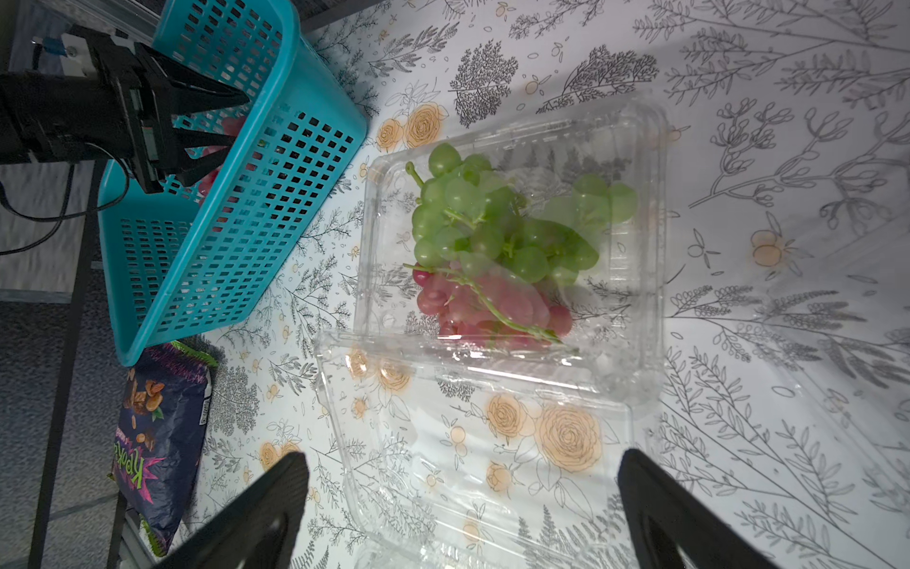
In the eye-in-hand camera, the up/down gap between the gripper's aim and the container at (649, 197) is forty-eight millimetres up.
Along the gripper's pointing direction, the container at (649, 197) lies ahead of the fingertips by one hundred twenty-eight millimetres.
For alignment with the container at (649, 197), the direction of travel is right.
